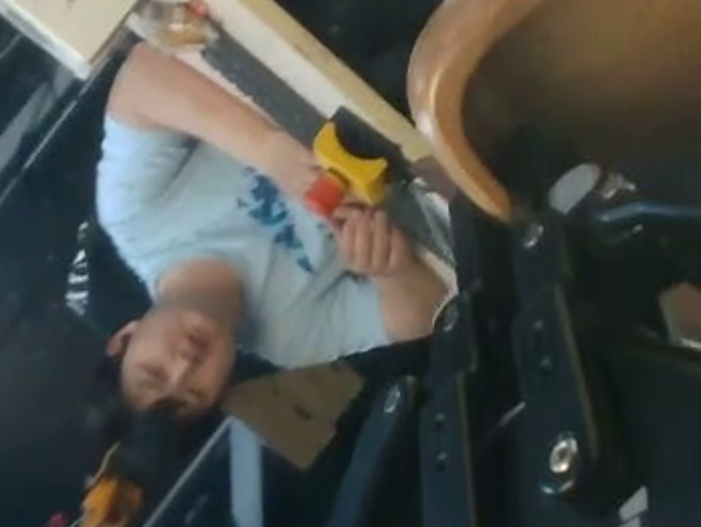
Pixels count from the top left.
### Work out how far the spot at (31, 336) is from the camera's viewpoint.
443.9 cm.

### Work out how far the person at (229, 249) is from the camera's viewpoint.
189.2 cm.

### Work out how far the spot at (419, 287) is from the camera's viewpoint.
177.7 cm.

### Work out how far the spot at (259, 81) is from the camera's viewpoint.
137.6 cm.

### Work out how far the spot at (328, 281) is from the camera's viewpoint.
196.2 cm.

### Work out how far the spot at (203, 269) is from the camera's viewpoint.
187.0 cm.

